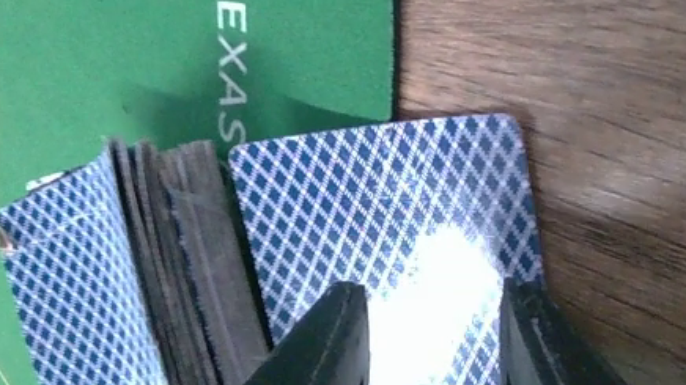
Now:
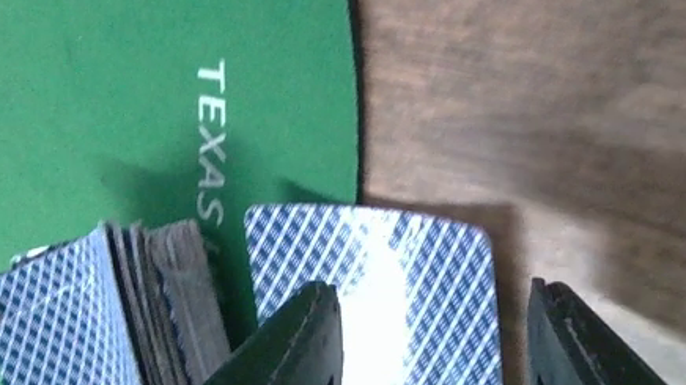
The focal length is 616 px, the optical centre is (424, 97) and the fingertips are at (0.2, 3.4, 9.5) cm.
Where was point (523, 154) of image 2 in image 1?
[598, 31]
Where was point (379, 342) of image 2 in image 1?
[410, 291]
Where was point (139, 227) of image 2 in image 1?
[146, 142]
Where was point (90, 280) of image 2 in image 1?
[103, 206]
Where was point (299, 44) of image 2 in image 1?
out of view
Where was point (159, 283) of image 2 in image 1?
[168, 206]
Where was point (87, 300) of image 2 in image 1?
[101, 228]
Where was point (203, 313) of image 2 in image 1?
[218, 242]
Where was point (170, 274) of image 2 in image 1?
[181, 197]
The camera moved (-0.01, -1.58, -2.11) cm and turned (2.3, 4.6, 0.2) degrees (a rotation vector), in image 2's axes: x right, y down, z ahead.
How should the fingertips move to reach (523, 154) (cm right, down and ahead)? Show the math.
Match in image 1: (598, 31)
Lens distortion: small
Without the rotation = (598, 31) rotated by (-2.3, -4.6, -0.2) degrees = (545, 56)
Shift in y = 56 - 154 = -98 px
Pixels from centre = 56 - 97 = -41 px
Depth = (focal length * move down - pixels from centre * move ahead) / shift = (616 * (-1.58) - (-41) * (-2.11)) / (-98) = (-973.28 - 86.51) / (-98) = -1059.79 / (-98) = 10.8 cm
Right of the camera = (x - centre x) * depth / focal length = (523 - 424) * 10.8 / 616 = 1.7 cm
Down from the camera = (y - centre y) * depth / focal length = (154 - 97) * 10.8 / 616 = 1.0 cm
Offset = (right, down, depth) - fingertips = (1.7, 1.0, 10.8) - (0.2, 3.4, 9.5) = (1.5, -2.4, 1.3) cm
Would the fingertips close on that exact spot? no
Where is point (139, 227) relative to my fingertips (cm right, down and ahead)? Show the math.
Match in image 1: (146, 142)
Lens distortion: small
Without the rotation = (146, 142) rotated by (-2.3, -4.6, -0.2) degrees = (83, 170)
Shift in y = 170 - 227 = -57 px
Pixels from centre = 170 - 97 = 73 px
Depth = (focal length * move down - pixels from centre * move ahead) / shift = (616 * (-1.58) - 73 * (-2.11)) / (-57) = (-973.28 - (-154.03)) / (-57) = -819.25 / (-57) = 14.4 cm
Right of the camera = (x - centre x) * depth / focal length = (139 - 424) * 14.4 / 616 = -6.7 cm
Down from the camera = (y - centre y) * depth / focal length = (227 - 97) * 14.4 / 616 = 3.0 cm
Offset = (right, down, depth) - fingertips = (-6.7, 3.0, 14.4) - (0.2, 3.4, 9.5) = (-6.9, -0.4, 4.9) cm
Would the fingertips close on that exact spot? no
